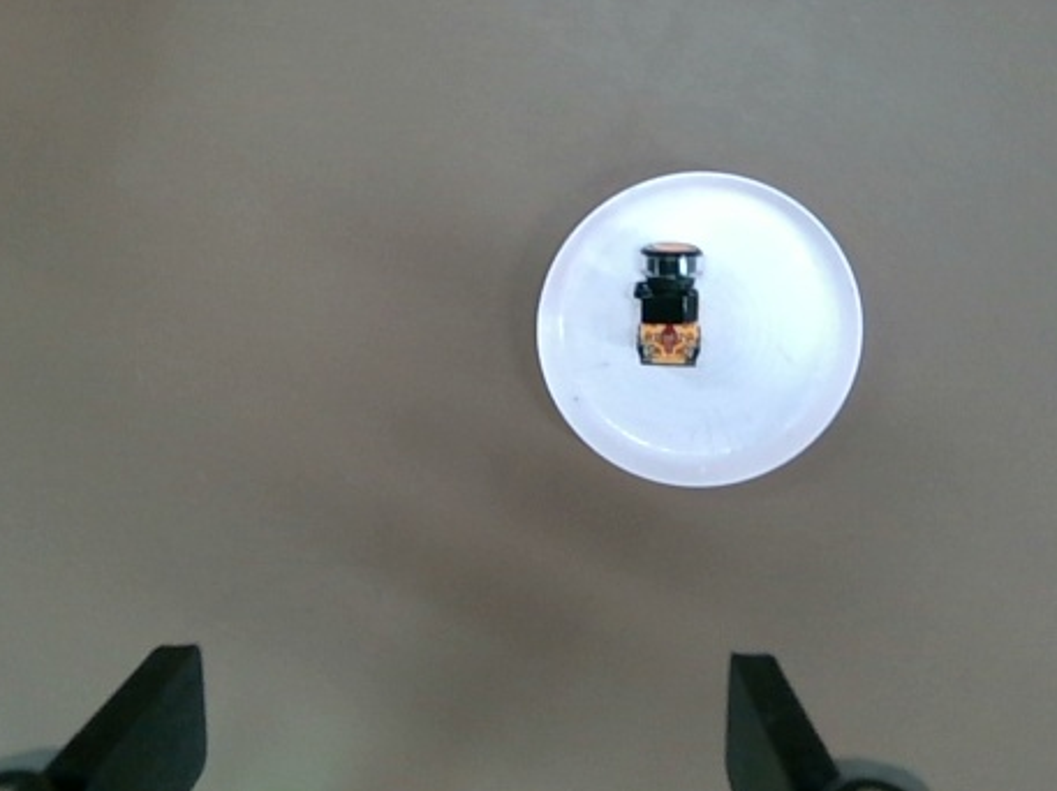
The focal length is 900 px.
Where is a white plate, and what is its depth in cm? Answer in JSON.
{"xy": [715, 424], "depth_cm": 53.9}
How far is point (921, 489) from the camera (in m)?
0.537
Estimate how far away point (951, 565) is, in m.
0.545
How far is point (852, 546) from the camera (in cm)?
55.1
